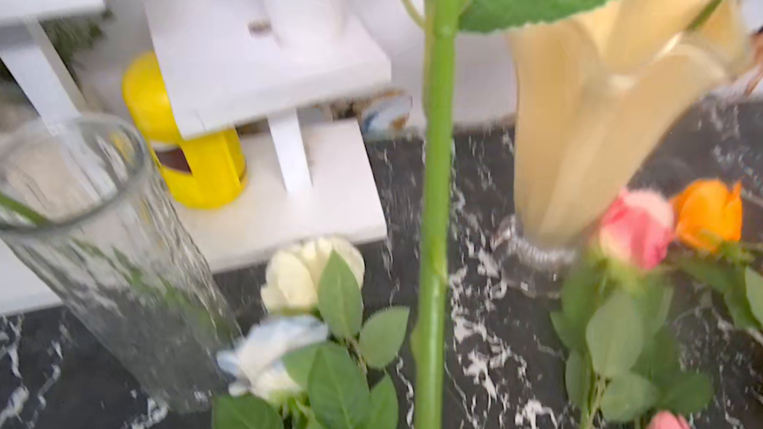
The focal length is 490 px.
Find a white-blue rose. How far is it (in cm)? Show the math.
Position in the image: (256, 368)
Edge pixels: (231, 393), (324, 323)
Size in the image = sqrt((324 - 231)^2 + (393 - 323)^2) = 116 px
Real size ≈ 8.2 cm
Depth = focal length * real size / size in the image = 490 * 8.2 / 116 = 34.6 cm
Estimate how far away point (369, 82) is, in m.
0.351
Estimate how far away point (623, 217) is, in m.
0.372
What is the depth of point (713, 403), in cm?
38.3
